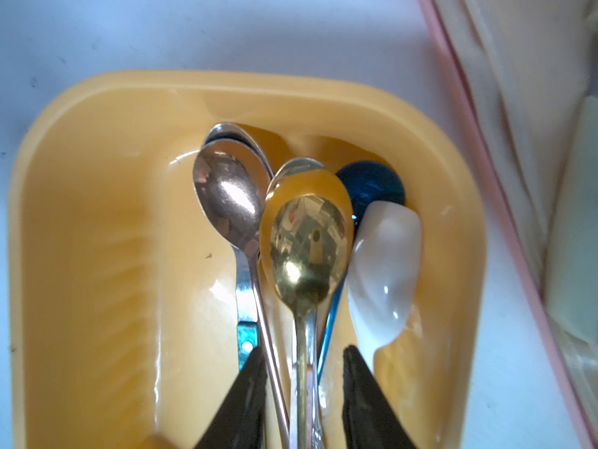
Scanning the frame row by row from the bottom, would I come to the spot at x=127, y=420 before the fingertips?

yes

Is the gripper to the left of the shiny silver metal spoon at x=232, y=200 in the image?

no

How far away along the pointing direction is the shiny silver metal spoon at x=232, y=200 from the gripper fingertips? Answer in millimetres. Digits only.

41

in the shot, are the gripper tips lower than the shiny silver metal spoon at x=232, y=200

yes

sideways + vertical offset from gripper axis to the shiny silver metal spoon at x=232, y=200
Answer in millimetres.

29 left / 39 up

